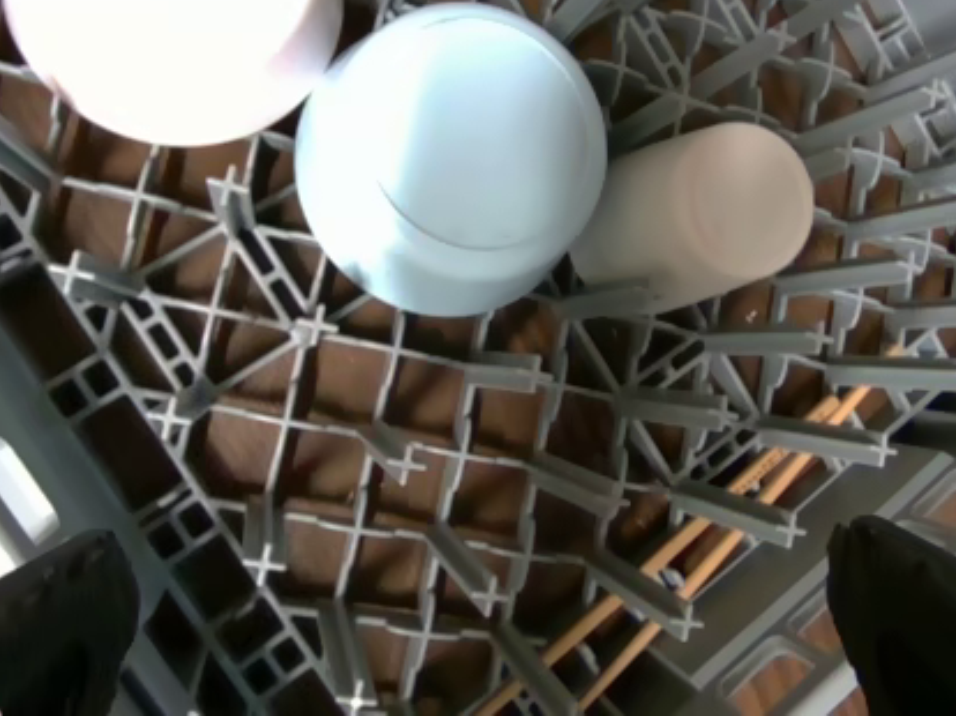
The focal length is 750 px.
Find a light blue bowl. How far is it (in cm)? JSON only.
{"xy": [451, 158], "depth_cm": 25.2}
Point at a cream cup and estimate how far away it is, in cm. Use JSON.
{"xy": [696, 220], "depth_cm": 26.5}
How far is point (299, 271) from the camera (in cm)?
32.0
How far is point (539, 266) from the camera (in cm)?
26.5
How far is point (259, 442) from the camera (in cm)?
31.4
